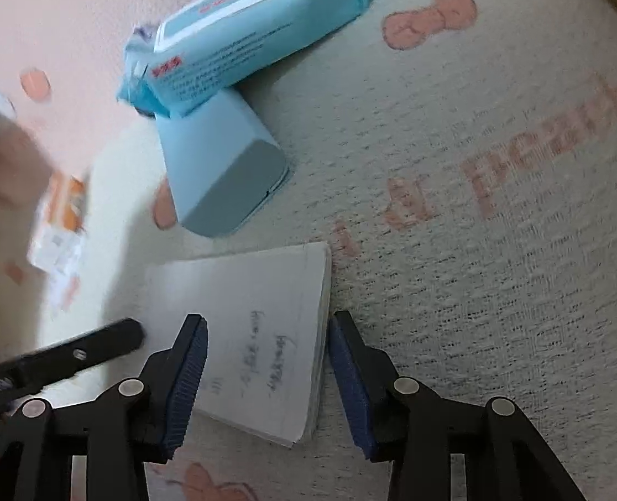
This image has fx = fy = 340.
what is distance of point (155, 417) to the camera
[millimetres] 65 millimetres
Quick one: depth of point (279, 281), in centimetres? 15.0 centimetres
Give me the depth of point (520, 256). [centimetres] 10.0 centimetres
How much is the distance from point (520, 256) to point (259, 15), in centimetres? 18.3 centimetres
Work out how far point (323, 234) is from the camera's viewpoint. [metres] 0.150 metres
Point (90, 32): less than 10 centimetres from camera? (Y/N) N
